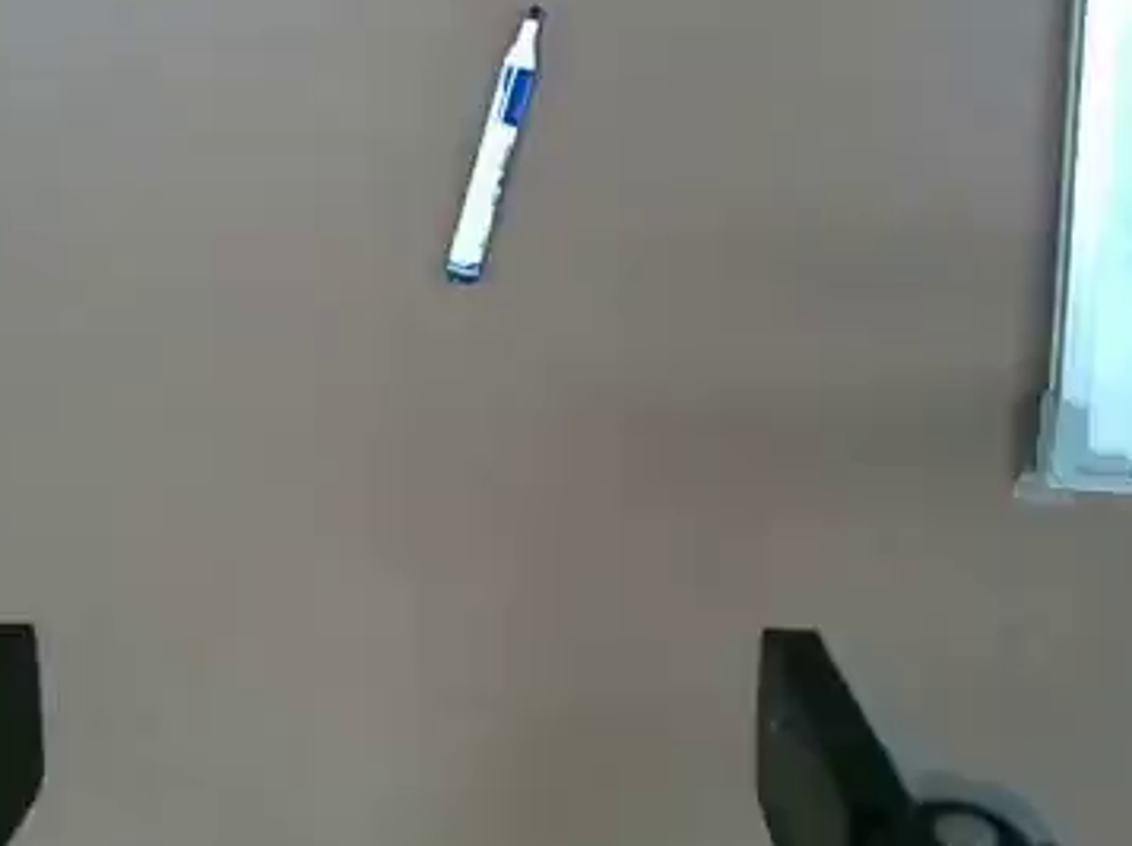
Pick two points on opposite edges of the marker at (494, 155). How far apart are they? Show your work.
Real size: about 13.6 cm
Edge pixels: (460, 279), (536, 7)
Apparent size = sqrt((536 - 460)^2 + (279 - 7)^2) = 282 px
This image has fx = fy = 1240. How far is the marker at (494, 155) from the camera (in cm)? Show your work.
Distance from the camera = focal length * real size / apparent size = 1240 * 13.6 / 282 = 59.8 cm
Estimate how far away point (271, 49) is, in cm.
60.1
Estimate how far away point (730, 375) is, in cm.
61.0
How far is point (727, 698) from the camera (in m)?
0.628
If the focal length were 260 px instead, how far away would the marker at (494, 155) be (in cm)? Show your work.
Distance from the camera = focal length * real size / apparent size = 260 * 13.6 / 282 = 12.5 cm
